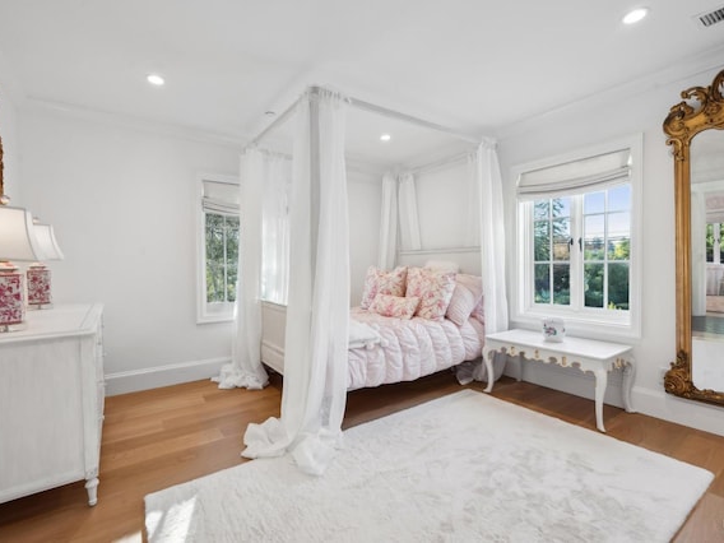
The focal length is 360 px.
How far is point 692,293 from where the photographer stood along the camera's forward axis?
257 centimetres

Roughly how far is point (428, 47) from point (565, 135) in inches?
68.2

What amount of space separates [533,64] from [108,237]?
12.2ft

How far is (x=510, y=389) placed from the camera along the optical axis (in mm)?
3419

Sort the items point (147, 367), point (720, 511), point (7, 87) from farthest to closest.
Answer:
point (147, 367) → point (7, 87) → point (720, 511)

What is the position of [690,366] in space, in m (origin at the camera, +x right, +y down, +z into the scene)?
(2.31, 0.67, 2.58)

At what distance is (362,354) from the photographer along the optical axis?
107 inches

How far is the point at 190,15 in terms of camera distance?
1.97 m

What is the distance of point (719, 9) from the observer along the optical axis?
2.01m

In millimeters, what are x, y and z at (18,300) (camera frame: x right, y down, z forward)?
(-1653, 138, 1735)

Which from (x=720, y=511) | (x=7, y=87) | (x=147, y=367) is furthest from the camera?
(x=147, y=367)

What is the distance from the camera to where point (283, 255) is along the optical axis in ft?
12.4

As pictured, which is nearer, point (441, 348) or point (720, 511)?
point (720, 511)

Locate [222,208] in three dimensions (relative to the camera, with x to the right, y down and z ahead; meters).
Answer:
(-1.48, -0.67, 3.83)

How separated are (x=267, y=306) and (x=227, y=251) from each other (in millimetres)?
920

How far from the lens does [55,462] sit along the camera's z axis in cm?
168

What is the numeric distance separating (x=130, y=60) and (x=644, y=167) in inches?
149

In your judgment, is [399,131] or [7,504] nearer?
[7,504]

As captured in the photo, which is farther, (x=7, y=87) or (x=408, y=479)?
(x=7, y=87)

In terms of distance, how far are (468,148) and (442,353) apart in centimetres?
227

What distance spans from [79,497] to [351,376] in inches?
64.0

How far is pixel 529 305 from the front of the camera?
12.1ft

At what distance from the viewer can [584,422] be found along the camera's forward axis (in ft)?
8.83
